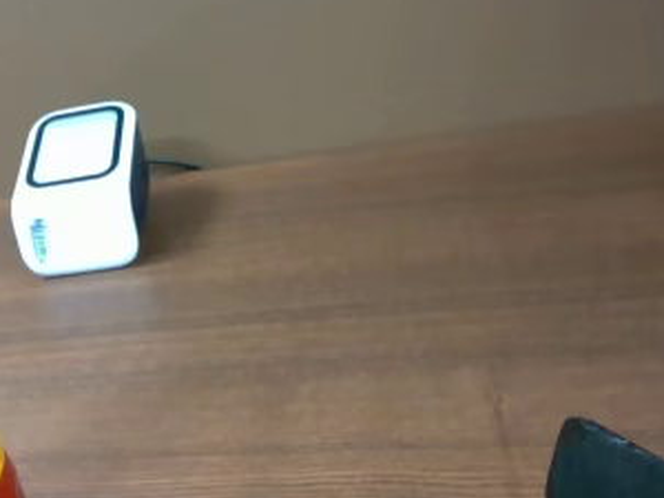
between point x=645, y=131 and point x=614, y=313 which is further from camera
point x=645, y=131
Pick the farther one: point x=618, y=483 or point x=78, y=3.
point x=78, y=3
Please give distance of point x=645, y=131 from point x=153, y=206.
38.1 cm
